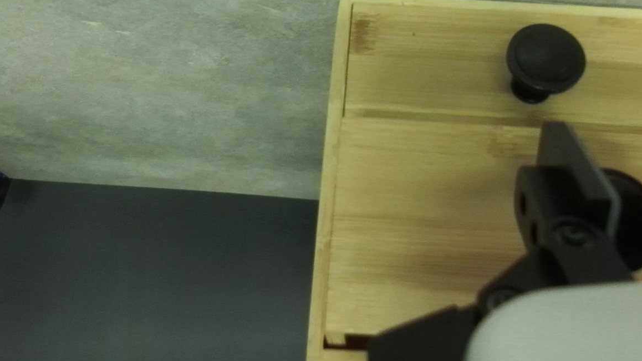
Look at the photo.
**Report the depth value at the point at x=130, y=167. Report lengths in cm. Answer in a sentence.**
The point at x=130, y=167 sits 52.0 cm from the camera.

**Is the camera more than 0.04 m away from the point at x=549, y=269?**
Yes.

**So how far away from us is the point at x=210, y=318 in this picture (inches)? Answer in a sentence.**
The depth of the point at x=210, y=318 is 21.8 in.

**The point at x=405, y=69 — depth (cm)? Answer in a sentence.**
In camera coordinates, the point at x=405, y=69 has a depth of 23.8 cm.

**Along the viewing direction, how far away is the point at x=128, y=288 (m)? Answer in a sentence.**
The point at x=128, y=288 lies at roughly 0.562 m from the camera.

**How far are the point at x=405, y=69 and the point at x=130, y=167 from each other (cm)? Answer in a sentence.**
The distance of the point at x=405, y=69 from the point at x=130, y=167 is about 34.4 cm.

